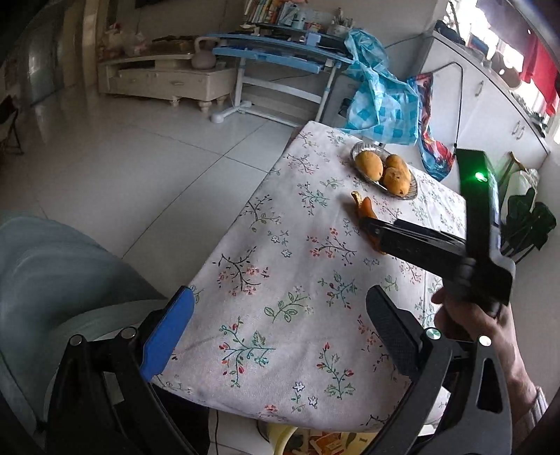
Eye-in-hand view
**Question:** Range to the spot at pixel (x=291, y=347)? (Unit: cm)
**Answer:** 15 cm

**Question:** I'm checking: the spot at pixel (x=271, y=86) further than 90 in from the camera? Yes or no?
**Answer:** No

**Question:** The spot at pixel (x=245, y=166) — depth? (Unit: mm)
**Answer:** 963 mm

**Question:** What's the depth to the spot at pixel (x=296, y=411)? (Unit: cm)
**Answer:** 12 cm

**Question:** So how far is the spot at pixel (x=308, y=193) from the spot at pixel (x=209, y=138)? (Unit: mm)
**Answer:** 996 mm

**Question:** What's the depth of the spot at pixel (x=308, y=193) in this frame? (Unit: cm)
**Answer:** 27 cm

